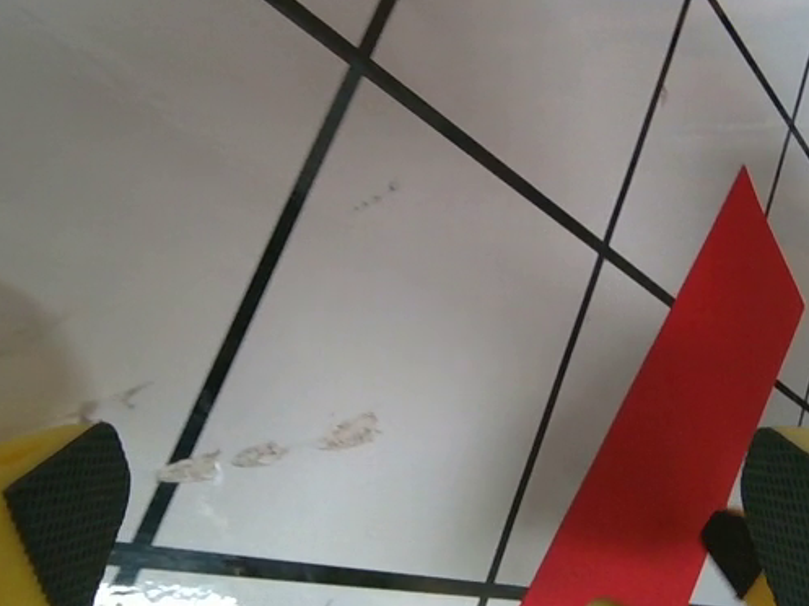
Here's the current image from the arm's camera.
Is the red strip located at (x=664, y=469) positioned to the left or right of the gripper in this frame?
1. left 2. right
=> 2
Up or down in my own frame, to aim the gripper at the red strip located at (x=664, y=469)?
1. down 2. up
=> 1
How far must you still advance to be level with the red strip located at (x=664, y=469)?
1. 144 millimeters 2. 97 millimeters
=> 2
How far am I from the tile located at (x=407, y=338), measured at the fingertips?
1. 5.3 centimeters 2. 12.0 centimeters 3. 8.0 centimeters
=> 1
